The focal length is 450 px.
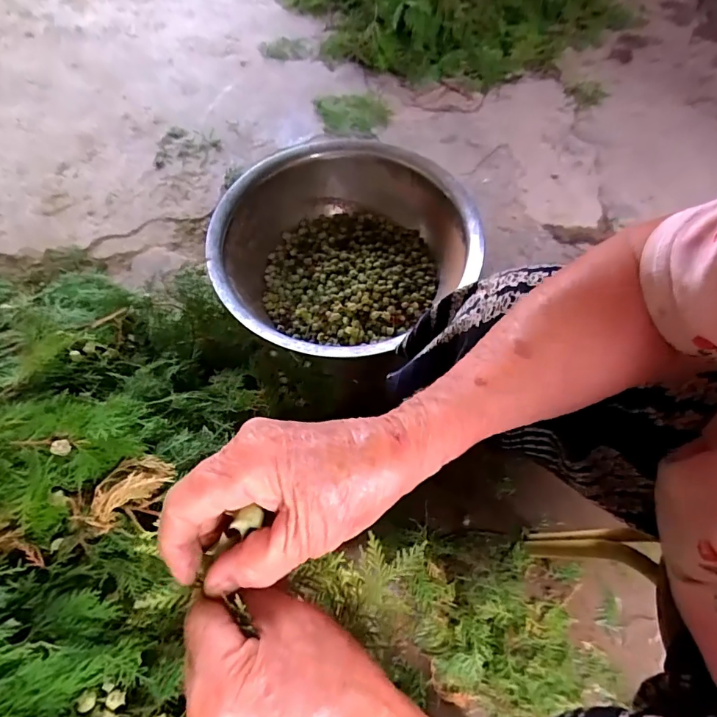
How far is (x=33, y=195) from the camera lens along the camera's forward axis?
96.4 centimetres

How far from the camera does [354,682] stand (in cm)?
18.0

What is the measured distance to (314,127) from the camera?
3.525ft

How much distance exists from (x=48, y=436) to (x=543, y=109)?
1197mm

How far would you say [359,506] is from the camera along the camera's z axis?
8.11 inches

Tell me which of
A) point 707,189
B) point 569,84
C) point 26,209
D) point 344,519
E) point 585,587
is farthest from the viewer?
point 569,84

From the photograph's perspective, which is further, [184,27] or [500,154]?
[184,27]

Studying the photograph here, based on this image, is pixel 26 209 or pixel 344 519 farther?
pixel 26 209

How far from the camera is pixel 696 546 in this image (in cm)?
27.6

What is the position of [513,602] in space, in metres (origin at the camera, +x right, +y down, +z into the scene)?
(0.216, 0.340, 0.624)

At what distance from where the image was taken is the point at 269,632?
0.19 metres

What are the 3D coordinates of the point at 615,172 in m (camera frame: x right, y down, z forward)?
(0.593, -0.430, 1.033)

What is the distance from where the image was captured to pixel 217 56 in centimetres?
120.2

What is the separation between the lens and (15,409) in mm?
435

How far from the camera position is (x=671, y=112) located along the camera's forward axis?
1.13 meters

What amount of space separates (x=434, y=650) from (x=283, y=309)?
58.6 centimetres

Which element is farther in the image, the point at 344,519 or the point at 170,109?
the point at 170,109

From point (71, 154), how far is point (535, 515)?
1.21m

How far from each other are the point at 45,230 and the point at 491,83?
3.602 ft

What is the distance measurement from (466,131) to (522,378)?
3.247 ft

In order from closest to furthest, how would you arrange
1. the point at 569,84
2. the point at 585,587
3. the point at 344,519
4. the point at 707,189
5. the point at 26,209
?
the point at 344,519 < the point at 585,587 < the point at 26,209 < the point at 707,189 < the point at 569,84

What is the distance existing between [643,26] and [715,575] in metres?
1.71

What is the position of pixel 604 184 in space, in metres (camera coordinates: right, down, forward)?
(0.557, -0.395, 1.014)
